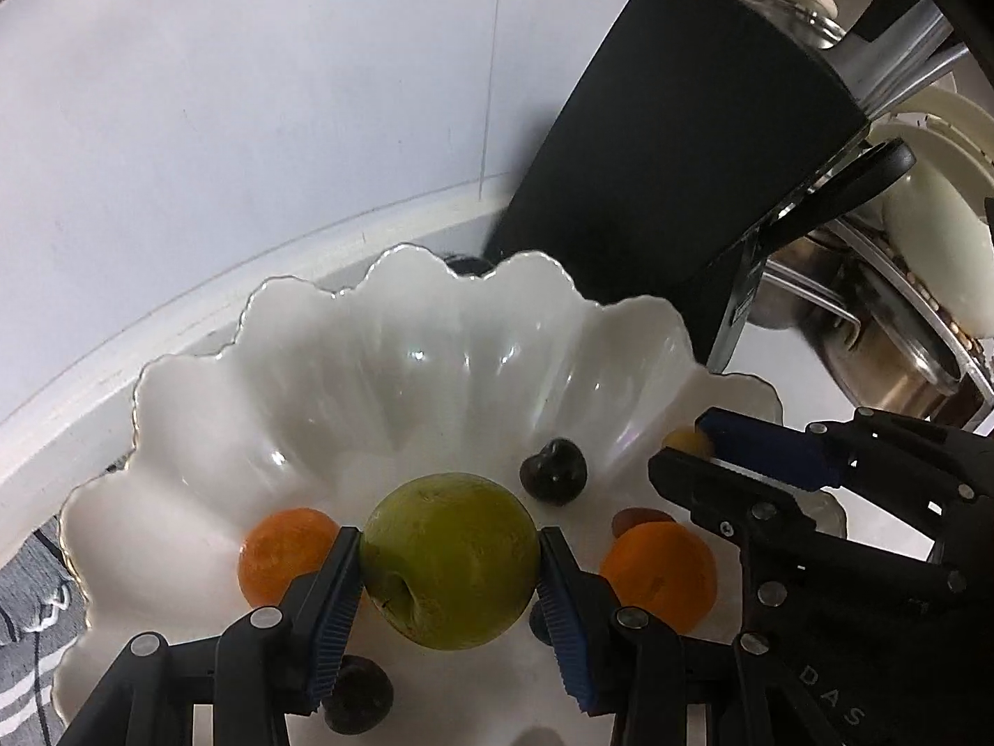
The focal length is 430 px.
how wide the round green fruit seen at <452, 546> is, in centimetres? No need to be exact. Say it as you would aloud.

Five centimetres

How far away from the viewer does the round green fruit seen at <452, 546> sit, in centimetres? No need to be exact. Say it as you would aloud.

Nine centimetres

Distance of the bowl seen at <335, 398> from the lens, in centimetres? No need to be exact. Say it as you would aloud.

Nineteen centimetres

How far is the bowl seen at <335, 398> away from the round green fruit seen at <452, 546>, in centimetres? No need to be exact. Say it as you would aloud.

Eleven centimetres

